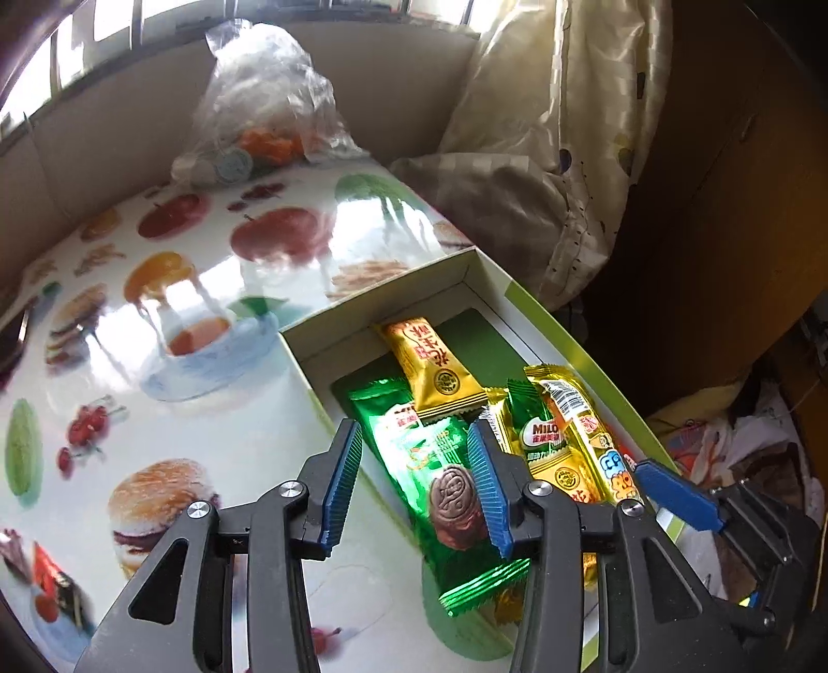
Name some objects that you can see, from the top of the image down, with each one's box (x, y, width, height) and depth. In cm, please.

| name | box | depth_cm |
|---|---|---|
| yellow candy wrapper | [380, 317, 107, 104] | 16.1 |
| yellow candy wrapper | [524, 364, 119, 140] | 17.0 |
| green snack packet | [349, 378, 180, 238] | 13.1 |
| green snack packet | [507, 379, 59, 83] | 16.2 |
| yellow candy wrapper | [480, 387, 44, 70] | 16.4 |
| yellow snack stick packet | [529, 448, 75, 141] | 14.5 |
| yellow candy wrapper | [494, 582, 32, 43] | 10.4 |

